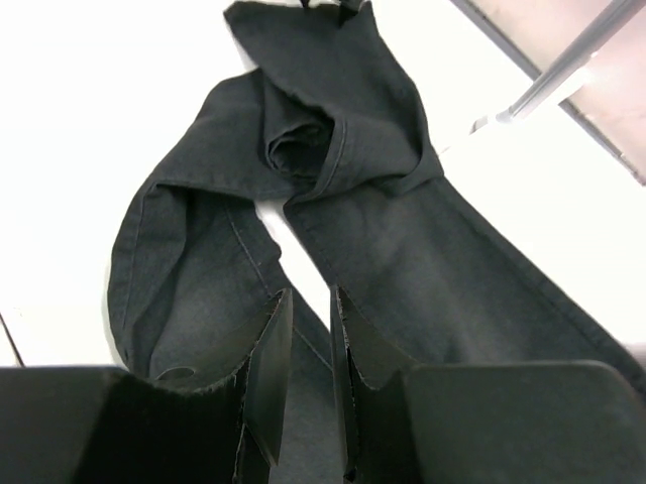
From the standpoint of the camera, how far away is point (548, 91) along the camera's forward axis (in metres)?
0.428

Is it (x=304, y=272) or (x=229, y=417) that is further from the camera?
(x=304, y=272)

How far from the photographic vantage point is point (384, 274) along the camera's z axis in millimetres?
378

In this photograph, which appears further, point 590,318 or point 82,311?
point 590,318

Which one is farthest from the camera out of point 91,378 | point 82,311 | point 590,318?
point 590,318

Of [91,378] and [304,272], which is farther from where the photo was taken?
[304,272]

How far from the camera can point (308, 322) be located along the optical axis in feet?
1.127

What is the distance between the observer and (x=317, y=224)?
391 mm

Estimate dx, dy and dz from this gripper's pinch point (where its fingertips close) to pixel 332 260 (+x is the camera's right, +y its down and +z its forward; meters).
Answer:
(0.012, -0.004, 0.229)

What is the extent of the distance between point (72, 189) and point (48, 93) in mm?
123

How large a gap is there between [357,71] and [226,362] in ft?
1.572

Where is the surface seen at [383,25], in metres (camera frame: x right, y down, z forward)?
(0.083, -0.314, 0.567)

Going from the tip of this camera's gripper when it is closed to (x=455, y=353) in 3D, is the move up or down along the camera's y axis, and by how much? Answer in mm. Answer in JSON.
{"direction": "down", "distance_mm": 78}

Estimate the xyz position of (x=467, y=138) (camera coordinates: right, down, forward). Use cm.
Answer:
(17.3, -12.9, 48.1)

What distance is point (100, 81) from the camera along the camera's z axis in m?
0.429

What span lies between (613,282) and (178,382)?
0.525 meters

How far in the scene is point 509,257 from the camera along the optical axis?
0.412 metres

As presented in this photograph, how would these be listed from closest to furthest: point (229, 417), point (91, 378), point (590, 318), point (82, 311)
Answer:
point (91, 378) → point (229, 417) → point (82, 311) → point (590, 318)

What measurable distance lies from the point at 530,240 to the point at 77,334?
0.463 m

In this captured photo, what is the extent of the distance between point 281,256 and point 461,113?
1.071 ft

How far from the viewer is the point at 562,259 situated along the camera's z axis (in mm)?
452

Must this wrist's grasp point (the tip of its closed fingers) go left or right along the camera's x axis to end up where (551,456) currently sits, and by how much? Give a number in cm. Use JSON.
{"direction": "right", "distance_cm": 2.2}

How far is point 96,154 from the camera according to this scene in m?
0.391

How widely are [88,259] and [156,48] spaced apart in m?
0.271

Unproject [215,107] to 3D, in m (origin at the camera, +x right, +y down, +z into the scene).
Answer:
(-0.111, -0.139, 0.401)

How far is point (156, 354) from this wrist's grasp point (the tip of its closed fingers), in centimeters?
20.3

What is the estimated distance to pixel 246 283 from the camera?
0.343m
